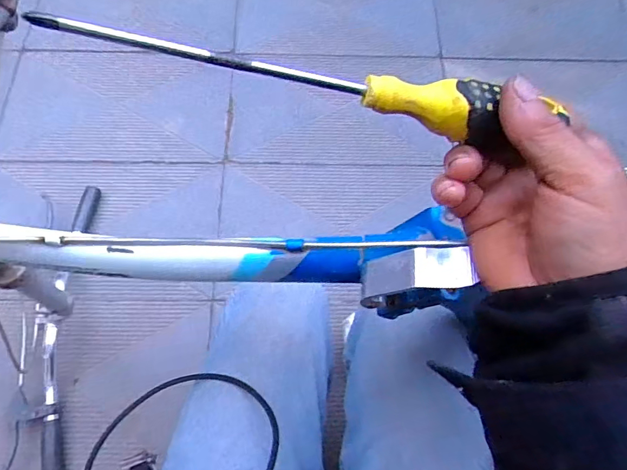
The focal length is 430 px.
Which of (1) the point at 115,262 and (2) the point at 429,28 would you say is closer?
(1) the point at 115,262

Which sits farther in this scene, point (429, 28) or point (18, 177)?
point (429, 28)

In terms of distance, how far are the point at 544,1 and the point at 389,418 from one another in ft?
3.50

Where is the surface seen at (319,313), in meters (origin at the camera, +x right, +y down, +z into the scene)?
(0.008, 0.095, 0.522)

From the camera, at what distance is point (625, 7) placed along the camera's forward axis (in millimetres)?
847

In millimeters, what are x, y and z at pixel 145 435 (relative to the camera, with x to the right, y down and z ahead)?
(-287, 343, 742)

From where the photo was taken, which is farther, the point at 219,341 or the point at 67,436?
the point at 67,436

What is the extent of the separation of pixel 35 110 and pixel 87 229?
0.33 metres

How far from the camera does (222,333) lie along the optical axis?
51.1cm

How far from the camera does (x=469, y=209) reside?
0.774 feet

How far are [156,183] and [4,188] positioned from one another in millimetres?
300

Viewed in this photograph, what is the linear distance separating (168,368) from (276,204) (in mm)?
381

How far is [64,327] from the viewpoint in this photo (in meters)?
0.77

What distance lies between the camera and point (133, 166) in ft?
3.00

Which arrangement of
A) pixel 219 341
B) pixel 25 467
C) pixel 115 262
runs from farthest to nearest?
pixel 25 467 → pixel 219 341 → pixel 115 262

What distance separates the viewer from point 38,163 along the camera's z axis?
915mm

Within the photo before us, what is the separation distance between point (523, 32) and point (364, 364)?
38.28 inches

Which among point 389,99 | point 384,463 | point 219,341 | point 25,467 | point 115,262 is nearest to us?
point 389,99

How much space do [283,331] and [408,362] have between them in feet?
0.45

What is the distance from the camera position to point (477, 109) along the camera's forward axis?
0.20m

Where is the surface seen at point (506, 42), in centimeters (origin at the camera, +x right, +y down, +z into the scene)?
(48.0, -47.8, 106.8)

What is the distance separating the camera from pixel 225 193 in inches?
35.42

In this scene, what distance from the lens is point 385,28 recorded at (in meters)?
1.00
